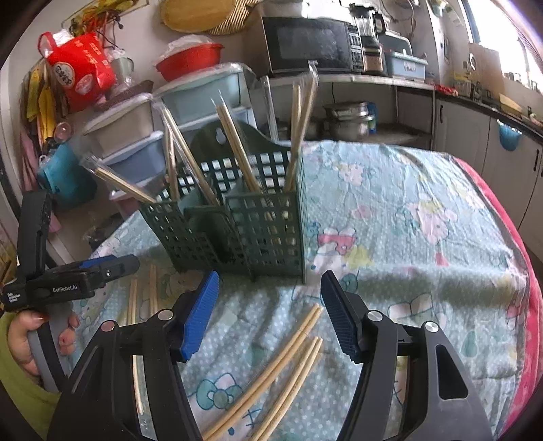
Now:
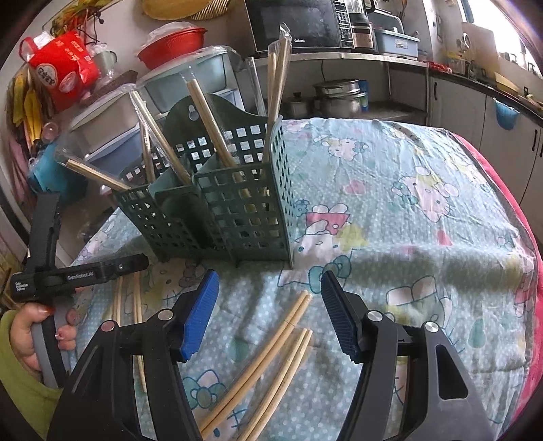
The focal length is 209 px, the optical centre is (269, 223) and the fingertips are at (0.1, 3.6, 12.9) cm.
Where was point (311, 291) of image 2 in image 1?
[322, 305]
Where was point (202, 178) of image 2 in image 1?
[232, 200]
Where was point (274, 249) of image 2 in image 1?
[289, 266]
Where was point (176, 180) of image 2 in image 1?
[202, 198]
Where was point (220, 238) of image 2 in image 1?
[241, 254]
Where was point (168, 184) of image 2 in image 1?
[195, 201]
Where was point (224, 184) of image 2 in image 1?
[252, 206]
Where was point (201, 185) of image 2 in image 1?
[230, 206]
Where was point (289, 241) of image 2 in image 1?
[304, 260]
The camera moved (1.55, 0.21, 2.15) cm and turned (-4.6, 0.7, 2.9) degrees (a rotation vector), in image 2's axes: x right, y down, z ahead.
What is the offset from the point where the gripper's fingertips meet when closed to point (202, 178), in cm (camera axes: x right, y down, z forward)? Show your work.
Match in image 1: (232, 200)
Lens distortion: too large to triangulate
Depth ≈ 14.5 cm
Right of the camera ≈ -4.9 cm
Down from the camera ≈ -3.3 cm
Offset = (right, down, depth) − fingertips = (-4.9, -3.3, 14.5) − (0.1, 3.6, 12.9) = (-5.0, -6.9, 1.6) cm
Between the fingers? no
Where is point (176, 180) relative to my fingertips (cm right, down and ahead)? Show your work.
Match in image 1: (202, 198)
Lens distortion: too large to triangulate
Depth ≈ 19.0 cm
Right of the camera ≈ -9.3 cm
Down from the camera ≈ -4.2 cm
Offset = (right, down, depth) − fingertips = (-9.3, -4.2, 19.0) − (0.1, 3.6, 12.9) = (-9.4, -7.8, 6.1) cm
Between the fingers? no
